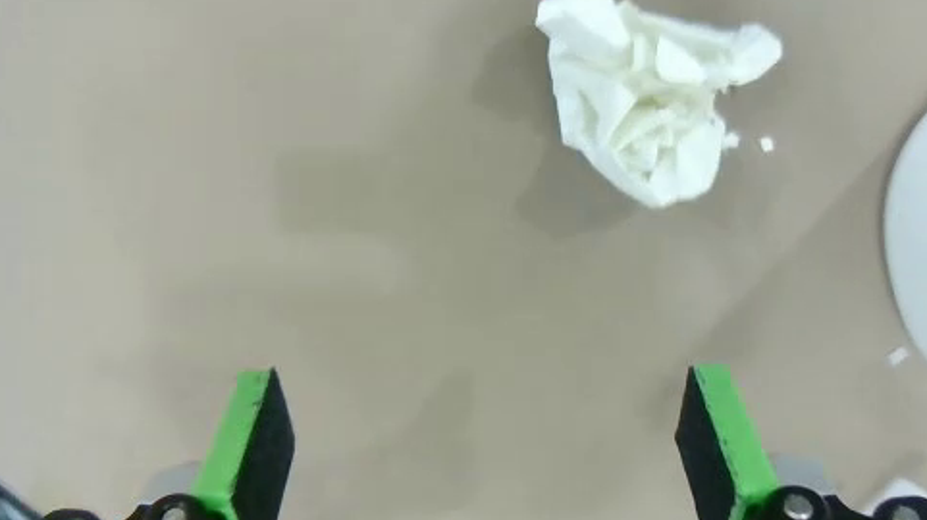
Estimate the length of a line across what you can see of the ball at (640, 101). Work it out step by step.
True span ≈ 5.2 cm
Edge pixels: (618, 187), (663, 15)
Span in pixels = √((663 − 618)² + (187 − 15)²) = 178 px
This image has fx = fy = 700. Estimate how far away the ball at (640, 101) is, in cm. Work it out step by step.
Depth = focal length × true span / span in pixels = 700 × 5.2 / 178 = 20.4 cm
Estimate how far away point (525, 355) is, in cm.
25.8
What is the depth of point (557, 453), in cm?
27.6
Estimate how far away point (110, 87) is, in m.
0.216
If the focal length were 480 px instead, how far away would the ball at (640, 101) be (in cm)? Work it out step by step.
Depth = focal length × true span / span in pixels = 480 × 5.2 / 178 = 14.0 cm
